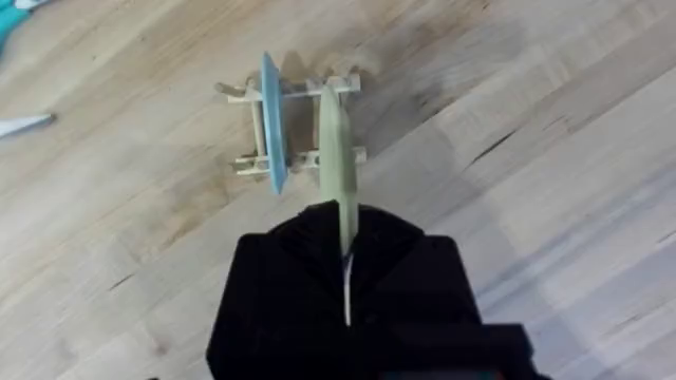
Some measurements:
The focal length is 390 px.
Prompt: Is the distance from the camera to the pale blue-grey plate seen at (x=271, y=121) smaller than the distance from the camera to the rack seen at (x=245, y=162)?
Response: Yes

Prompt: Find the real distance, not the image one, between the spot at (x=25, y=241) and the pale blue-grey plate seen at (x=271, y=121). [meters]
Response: 0.336 m

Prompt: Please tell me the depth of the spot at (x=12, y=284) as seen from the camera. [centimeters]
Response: 41.2 cm

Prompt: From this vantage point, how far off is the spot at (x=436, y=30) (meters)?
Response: 0.365 m

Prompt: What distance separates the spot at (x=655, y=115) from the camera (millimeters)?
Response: 368 mm

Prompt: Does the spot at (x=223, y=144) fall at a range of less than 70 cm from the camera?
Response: Yes

